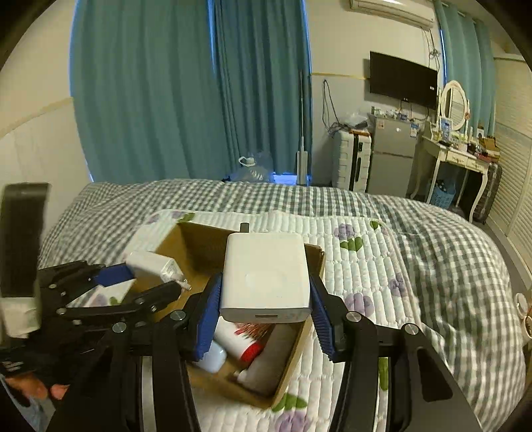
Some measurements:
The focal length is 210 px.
Q: Please work out how wide the white charger located at (265,282) is.
A: 48 millimeters.
Q: Which has the larger distance to the camera, the cardboard box located at (196,246) or the grey fridge?
A: The grey fridge.
